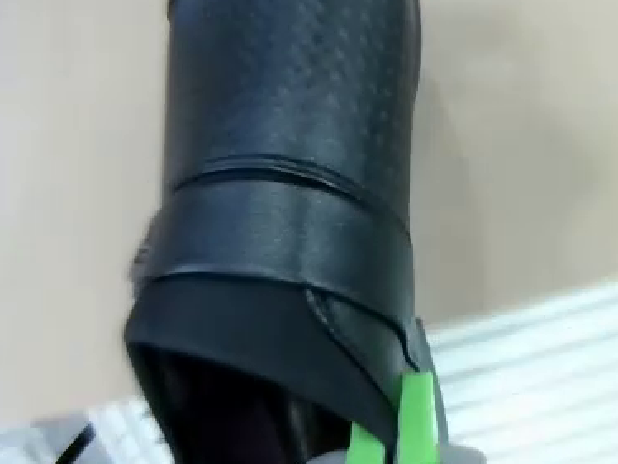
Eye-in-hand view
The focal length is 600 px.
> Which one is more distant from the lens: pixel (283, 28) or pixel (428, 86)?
Pixel (428, 86).
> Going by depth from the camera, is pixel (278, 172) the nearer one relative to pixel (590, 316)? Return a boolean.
True
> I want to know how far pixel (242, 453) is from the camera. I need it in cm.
Roughly 14.6 cm from the viewpoint.
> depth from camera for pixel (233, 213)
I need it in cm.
Depth: 12.7 cm.
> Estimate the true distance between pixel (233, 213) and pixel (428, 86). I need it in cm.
Estimated: 18.5 cm.
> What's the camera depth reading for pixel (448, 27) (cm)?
The depth is 27.3 cm.
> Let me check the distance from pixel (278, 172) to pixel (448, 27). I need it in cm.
Approximately 18.2 cm.
